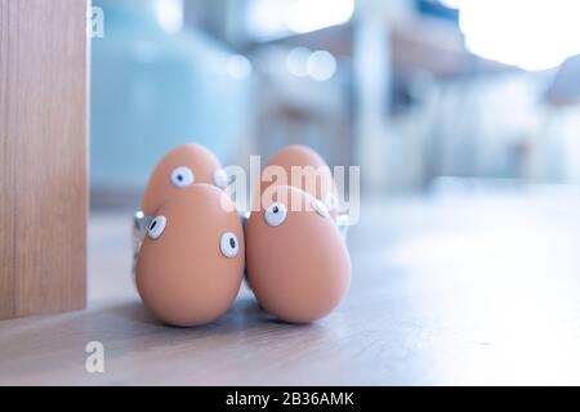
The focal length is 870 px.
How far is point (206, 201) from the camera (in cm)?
34.6
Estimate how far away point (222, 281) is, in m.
0.34
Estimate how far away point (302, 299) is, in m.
0.34
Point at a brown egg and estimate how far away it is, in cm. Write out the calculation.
Position in the image: (192, 258)
Edge pixels: (175, 325), (209, 186)
Apparent size = √((209 − 175)² + (325 − 186)²) = 143 px
True size ≈ 5.6 cm
Depth = focal length × true size / apparent size = 870 × 5.6 / 143 = 34.1 cm
